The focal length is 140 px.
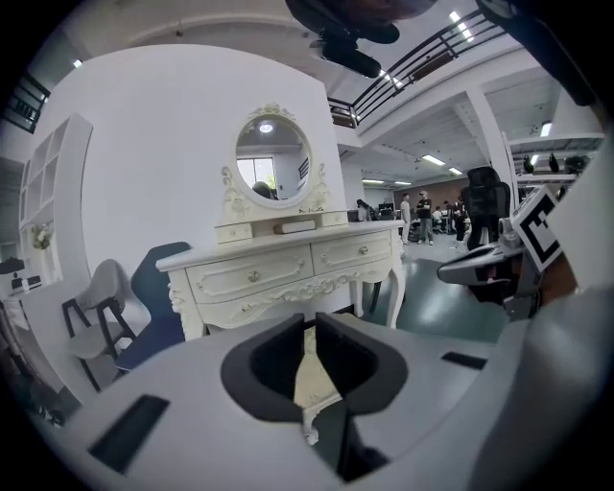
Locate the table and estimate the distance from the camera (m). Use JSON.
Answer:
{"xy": [289, 269], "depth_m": 0.456}

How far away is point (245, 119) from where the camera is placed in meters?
0.644

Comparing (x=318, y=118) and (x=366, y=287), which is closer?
(x=318, y=118)

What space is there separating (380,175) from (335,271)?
17.589ft

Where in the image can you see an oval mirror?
(273, 158)

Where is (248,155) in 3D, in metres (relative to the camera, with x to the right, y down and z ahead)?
(-0.332, -0.499, 0.701)

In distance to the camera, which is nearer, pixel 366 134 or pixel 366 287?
pixel 366 287

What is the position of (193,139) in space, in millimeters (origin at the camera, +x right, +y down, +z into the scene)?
(-637, -584, 565)

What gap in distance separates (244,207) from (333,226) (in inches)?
19.53

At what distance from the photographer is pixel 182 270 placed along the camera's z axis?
13.13 inches

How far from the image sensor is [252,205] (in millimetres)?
731

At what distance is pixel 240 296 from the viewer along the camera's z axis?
39.0 cm

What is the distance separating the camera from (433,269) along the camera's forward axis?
1690mm

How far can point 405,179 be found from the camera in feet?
15.534

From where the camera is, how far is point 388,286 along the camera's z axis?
1.446 metres

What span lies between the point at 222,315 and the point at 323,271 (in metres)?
0.361

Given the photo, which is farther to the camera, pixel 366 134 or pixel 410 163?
pixel 410 163

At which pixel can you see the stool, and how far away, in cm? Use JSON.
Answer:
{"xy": [312, 379], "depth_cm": 57.1}

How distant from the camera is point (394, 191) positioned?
4943mm

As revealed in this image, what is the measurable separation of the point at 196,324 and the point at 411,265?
8.566 ft
